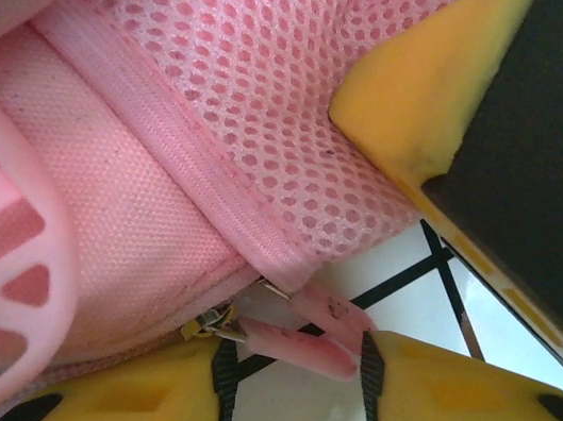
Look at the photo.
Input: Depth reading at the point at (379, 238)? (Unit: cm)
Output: 7.3 cm
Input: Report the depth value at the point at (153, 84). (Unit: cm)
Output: 6.0 cm
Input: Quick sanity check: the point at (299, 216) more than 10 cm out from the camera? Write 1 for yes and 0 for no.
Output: 0
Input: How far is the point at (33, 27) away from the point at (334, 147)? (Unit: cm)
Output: 4.9 cm
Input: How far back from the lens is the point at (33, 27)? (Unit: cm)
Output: 5.9 cm
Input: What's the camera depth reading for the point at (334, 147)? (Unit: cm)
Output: 7.3 cm
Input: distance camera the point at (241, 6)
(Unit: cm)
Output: 6.7 cm
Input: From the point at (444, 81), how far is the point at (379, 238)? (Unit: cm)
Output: 2.9 cm
